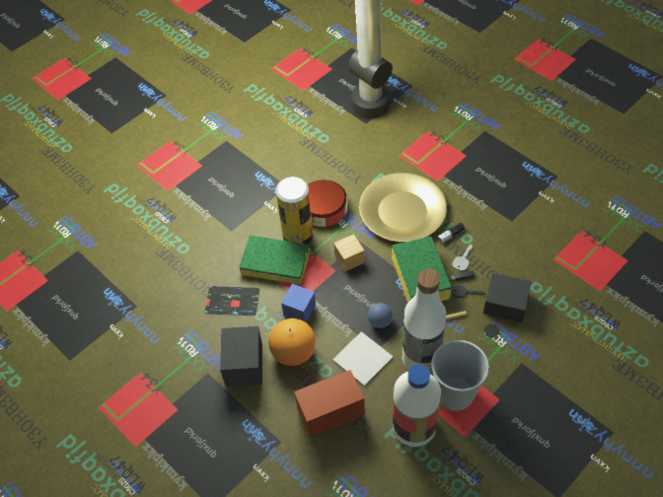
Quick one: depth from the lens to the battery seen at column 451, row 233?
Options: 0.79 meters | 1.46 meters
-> 1.46 meters
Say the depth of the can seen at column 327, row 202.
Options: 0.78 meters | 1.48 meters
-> 1.48 meters
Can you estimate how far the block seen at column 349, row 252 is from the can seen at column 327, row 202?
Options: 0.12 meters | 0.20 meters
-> 0.12 meters
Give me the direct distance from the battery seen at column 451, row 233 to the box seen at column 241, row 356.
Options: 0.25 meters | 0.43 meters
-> 0.43 meters
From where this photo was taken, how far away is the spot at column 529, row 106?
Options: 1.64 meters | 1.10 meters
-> 1.64 meters
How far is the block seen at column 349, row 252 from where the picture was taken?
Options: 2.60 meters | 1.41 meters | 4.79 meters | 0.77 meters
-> 1.41 meters
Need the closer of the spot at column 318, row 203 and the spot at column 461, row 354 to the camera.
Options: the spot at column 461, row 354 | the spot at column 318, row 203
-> the spot at column 461, row 354
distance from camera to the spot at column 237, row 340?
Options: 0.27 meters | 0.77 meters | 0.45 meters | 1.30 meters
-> 1.30 meters
